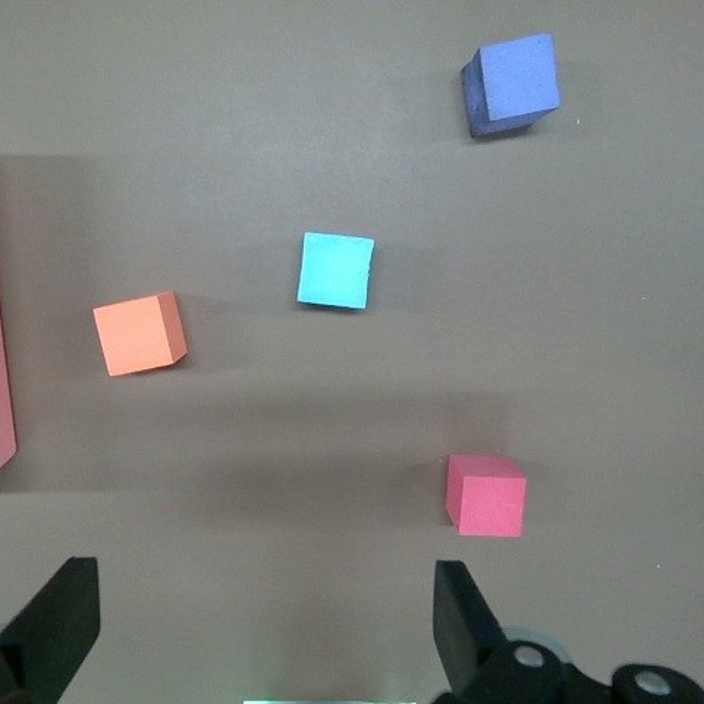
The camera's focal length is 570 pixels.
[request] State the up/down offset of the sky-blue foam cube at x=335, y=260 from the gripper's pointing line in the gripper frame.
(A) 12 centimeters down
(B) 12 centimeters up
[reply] B
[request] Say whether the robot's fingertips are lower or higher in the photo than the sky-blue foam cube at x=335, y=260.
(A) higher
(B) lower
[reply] B
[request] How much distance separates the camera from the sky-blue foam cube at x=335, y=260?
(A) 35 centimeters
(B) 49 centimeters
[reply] B
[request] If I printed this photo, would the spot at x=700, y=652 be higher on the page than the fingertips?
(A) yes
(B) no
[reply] B
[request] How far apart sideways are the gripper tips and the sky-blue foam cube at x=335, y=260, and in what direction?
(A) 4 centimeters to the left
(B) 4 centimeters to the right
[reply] B
